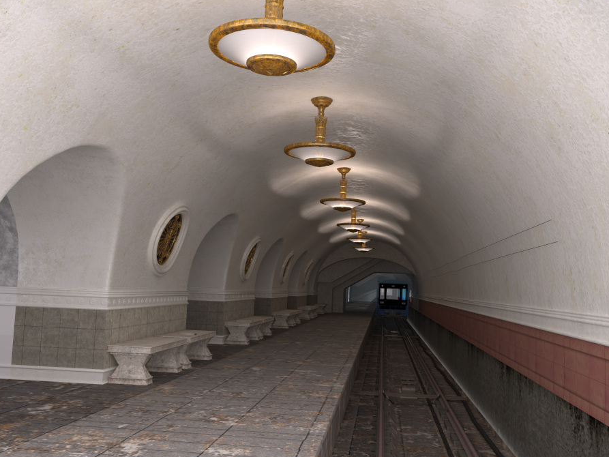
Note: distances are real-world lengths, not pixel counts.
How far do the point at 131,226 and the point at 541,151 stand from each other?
5450mm

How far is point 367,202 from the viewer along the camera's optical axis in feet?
59.7

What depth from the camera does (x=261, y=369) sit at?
9951 millimetres

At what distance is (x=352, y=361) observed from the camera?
11.5 meters

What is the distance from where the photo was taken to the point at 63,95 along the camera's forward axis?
564 centimetres

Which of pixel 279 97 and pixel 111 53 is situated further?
pixel 279 97

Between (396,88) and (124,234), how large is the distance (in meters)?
4.12

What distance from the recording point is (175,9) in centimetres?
547

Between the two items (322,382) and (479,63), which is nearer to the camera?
(479,63)

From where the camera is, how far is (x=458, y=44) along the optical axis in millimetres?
5412

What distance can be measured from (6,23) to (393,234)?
860 inches

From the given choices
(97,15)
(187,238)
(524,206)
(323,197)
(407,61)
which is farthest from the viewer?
(323,197)

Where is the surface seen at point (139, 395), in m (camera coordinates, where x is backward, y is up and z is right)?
(-7.28, -2.01, -1.98)

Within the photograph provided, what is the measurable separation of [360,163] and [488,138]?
5.83 metres

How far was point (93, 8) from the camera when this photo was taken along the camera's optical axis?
195 inches

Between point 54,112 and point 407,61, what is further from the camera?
point 407,61

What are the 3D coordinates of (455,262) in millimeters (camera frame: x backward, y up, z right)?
(-14825, -834, 3739)

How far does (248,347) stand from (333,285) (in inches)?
817

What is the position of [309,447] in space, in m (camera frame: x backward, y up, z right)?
(-5.17, -1.89, 0.05)

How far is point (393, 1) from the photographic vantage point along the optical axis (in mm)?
5256

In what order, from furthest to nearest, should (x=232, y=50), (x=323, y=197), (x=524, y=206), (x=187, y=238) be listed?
(x=323, y=197)
(x=187, y=238)
(x=524, y=206)
(x=232, y=50)

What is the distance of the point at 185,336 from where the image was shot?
32.2ft

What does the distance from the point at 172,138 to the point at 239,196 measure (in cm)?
420
